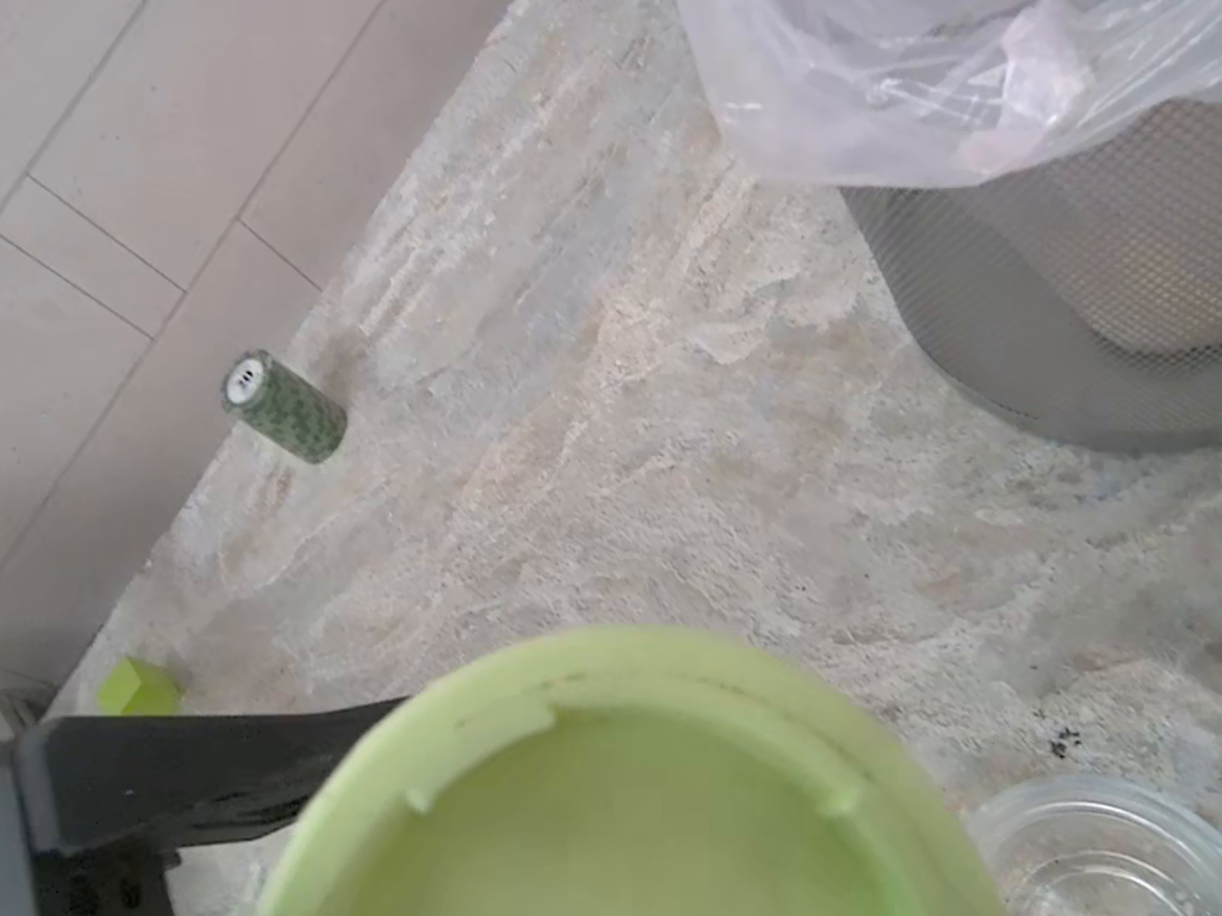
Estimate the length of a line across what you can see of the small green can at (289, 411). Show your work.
Physical size ≈ 7.4 cm
Endpoints: (231, 370), (337, 445)
Size in pixels = √((337 − 231)² + (445 − 370)²) = 130 px
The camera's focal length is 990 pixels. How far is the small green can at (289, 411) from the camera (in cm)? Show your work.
Depth = focal length × physical size / size in pixels = 990 × 7.4 / 130 = 56.4 cm
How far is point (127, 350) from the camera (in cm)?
68.4
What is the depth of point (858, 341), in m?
0.46
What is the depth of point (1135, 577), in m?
0.37
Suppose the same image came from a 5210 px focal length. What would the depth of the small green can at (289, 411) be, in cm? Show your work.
Depth = focal length × physical size / size in pixels = 5210 × 7.4 / 130 = 296.6 cm
